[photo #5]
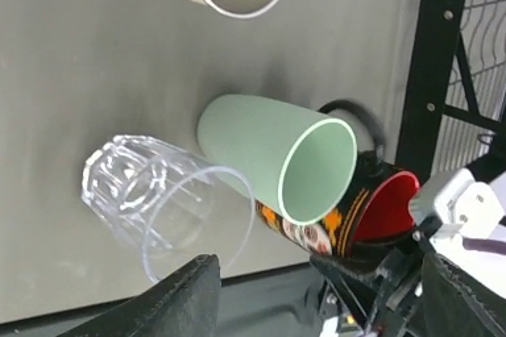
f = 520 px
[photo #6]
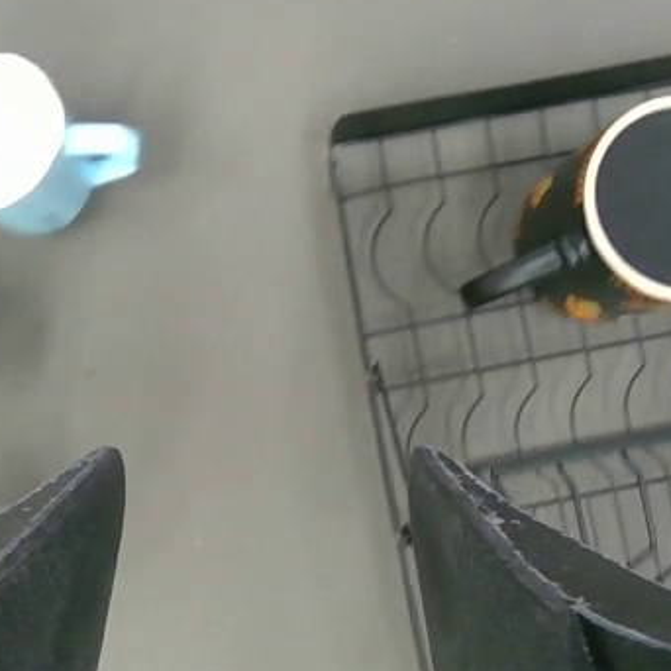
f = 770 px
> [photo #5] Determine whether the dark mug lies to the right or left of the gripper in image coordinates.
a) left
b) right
b) right
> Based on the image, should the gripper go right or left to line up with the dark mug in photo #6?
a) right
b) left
a) right
